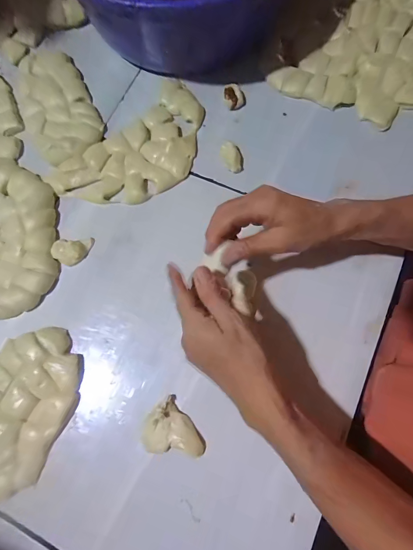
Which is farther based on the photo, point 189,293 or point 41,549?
point 41,549

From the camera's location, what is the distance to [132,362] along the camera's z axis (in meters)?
0.756

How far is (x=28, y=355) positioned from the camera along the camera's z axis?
38.6 centimetres

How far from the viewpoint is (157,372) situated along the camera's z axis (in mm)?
779

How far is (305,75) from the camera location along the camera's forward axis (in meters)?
0.486

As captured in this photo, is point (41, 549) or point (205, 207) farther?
point (205, 207)

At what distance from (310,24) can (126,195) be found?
462mm

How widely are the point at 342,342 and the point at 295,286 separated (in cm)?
9.2

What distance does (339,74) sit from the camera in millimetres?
484

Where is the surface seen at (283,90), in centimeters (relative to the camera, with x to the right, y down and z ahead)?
(12.5, -30.0, 49.2)

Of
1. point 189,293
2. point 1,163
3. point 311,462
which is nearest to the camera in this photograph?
point 311,462

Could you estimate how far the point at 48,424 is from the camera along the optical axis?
1.212 feet

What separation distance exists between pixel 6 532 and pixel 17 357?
19.6 cm

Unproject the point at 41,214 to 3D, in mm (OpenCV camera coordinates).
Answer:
(-239, -87, 439)

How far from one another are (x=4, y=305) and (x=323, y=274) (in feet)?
1.400

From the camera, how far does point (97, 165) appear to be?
18.35 inches

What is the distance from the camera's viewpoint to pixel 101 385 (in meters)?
0.718

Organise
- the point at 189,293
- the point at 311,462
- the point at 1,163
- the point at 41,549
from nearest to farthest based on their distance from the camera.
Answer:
the point at 311,462, the point at 189,293, the point at 41,549, the point at 1,163

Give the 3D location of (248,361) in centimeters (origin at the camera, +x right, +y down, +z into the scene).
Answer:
(3.7, 7.6, 26.3)

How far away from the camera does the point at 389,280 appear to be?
0.397 m

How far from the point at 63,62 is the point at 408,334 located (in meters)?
0.667

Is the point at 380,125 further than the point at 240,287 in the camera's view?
Yes

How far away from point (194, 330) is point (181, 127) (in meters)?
0.354
